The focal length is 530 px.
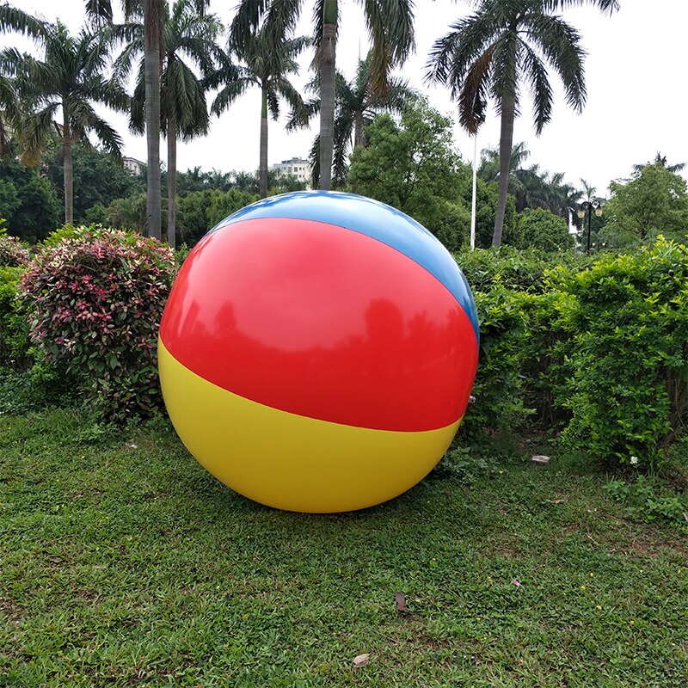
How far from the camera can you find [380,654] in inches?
95.0

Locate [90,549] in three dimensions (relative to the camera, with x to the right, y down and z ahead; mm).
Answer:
(-1517, 1234, 3154)

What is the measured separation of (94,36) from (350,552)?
29875 mm

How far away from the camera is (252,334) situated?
294 centimetres

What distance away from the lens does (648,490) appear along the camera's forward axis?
388 centimetres

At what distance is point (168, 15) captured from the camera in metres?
25.3

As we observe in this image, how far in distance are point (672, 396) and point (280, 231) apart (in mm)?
3243

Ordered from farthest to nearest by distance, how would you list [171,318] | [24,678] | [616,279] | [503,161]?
[503,161]
[616,279]
[171,318]
[24,678]

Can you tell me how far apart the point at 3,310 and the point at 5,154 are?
18.2 meters

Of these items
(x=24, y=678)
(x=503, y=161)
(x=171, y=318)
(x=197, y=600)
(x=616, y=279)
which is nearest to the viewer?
(x=24, y=678)

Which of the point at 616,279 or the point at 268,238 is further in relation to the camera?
the point at 616,279

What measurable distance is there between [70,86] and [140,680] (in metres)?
30.6

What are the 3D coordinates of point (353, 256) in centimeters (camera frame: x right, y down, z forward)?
(6, -50, 303)

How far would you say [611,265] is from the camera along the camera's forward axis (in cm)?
399

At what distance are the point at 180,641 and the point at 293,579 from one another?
692 millimetres

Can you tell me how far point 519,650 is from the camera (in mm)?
2443

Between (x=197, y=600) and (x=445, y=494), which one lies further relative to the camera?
(x=445, y=494)

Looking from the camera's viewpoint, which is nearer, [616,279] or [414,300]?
[414,300]

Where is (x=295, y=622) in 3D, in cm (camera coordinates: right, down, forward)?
(-24, 137, 260)

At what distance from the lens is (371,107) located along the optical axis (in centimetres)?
2756

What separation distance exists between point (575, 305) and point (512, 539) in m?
1.94

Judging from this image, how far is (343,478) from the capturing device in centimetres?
307

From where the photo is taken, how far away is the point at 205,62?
26281 mm
